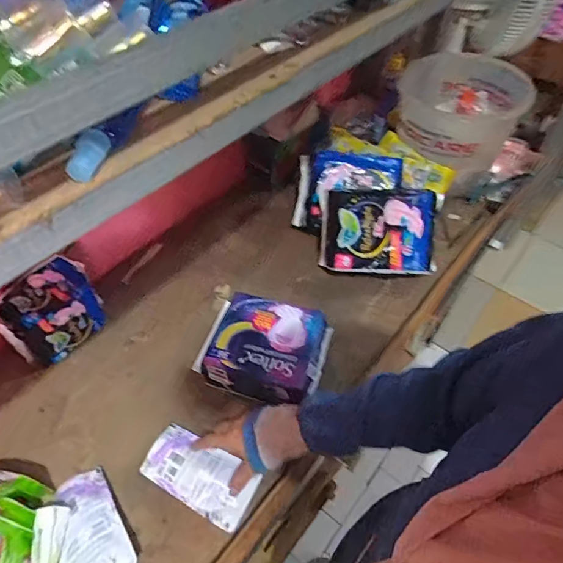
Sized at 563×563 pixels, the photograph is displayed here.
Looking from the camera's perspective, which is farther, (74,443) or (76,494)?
(74,443)

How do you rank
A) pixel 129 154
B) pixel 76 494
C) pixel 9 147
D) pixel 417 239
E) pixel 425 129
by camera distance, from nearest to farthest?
pixel 9 147 → pixel 129 154 → pixel 76 494 → pixel 417 239 → pixel 425 129

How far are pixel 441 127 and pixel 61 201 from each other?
76.5 centimetres

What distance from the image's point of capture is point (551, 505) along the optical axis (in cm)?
22.1

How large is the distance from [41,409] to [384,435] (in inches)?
20.27

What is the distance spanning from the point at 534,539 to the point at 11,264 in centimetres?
36.6

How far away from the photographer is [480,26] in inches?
54.96

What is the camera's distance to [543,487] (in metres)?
0.227

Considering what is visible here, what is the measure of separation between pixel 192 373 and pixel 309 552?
86.7 centimetres

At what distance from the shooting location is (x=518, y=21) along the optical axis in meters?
1.258

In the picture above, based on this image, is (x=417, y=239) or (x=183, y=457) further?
(x=417, y=239)

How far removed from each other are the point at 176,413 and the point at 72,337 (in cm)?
22.0

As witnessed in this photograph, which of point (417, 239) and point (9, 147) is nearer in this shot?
point (9, 147)

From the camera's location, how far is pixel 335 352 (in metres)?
0.716

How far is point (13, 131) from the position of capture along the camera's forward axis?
259 millimetres

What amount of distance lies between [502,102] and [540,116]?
116.2 centimetres

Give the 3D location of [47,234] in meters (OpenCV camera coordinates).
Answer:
(-0.177, -0.036, 0.324)

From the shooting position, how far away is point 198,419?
64.2cm

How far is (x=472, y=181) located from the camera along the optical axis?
95.5cm

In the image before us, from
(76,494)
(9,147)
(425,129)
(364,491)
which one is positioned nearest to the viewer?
(9,147)

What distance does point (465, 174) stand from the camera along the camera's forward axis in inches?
36.35

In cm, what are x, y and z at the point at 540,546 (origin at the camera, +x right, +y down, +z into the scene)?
(13.0, 13.4, 21.6)

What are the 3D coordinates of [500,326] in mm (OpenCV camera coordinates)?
(1018, 212, 1990)
